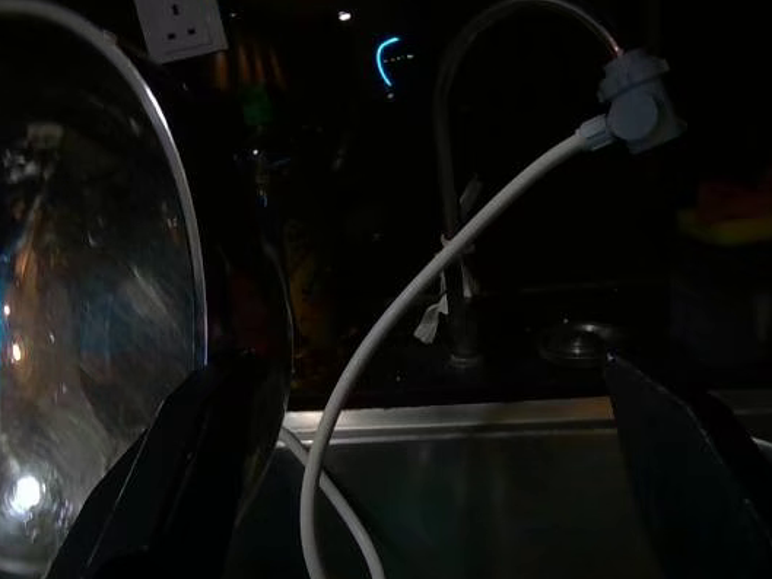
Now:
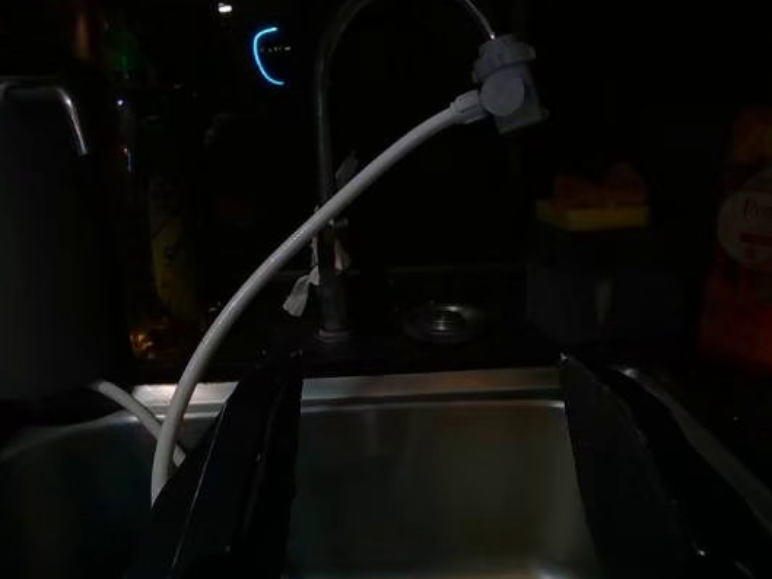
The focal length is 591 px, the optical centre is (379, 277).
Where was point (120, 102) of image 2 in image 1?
[255, 152]
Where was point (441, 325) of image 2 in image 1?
[576, 348]
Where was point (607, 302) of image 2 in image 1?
[768, 320]
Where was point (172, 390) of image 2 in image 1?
[317, 417]
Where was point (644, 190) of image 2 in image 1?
out of view
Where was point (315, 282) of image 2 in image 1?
[444, 311]
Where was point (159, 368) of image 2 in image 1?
[304, 396]
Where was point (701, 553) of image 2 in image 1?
on the gripper
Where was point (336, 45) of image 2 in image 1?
[454, 76]
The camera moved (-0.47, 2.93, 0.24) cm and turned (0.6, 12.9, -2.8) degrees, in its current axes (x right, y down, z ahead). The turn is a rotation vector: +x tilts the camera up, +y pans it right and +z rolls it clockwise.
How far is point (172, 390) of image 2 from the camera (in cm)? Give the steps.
Same point in image 1: (317, 417)
Lens distortion: small
Without the rotation = (317, 417) rotated by (-0.6, -12.9, 2.8) degrees = (169, 424)
Parallax in y = 424 - 390 = 34 px
Pixels from centre = 424 - 277 = 147 px
Depth = (focal length · move down - pixels from centre · move ahead) / parallax = (591 · 2.93 - 147 · 0.24) / 34 = (1731.63 - 35.28) / 34 = 1696.35 / 34 = 49.9 cm
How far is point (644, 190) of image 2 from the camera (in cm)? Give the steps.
Same point in image 1: out of view, so can't triangulate
Depth by eye ≈ 49.0 cm
